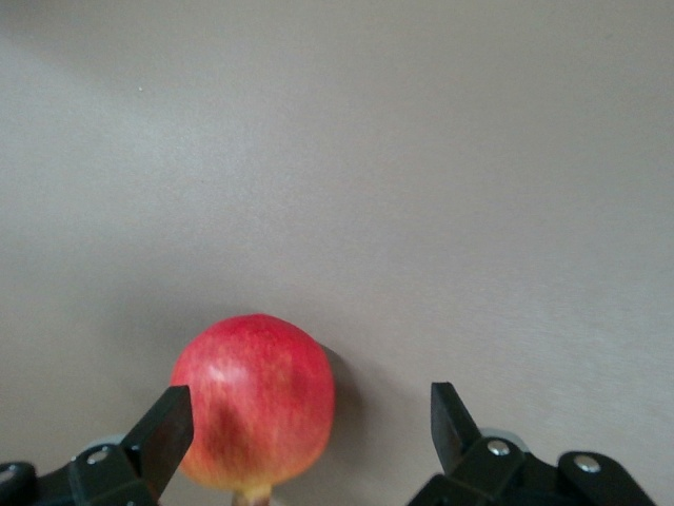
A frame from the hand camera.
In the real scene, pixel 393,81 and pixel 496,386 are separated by 7 inches, point to point.
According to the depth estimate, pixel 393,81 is 10 inches from the camera.
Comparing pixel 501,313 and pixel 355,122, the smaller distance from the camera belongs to pixel 501,313.
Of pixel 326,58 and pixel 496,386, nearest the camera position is pixel 496,386.
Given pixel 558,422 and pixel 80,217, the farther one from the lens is pixel 80,217.
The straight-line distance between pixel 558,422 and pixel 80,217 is 12 inches.
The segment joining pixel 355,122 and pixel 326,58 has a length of 2 inches.
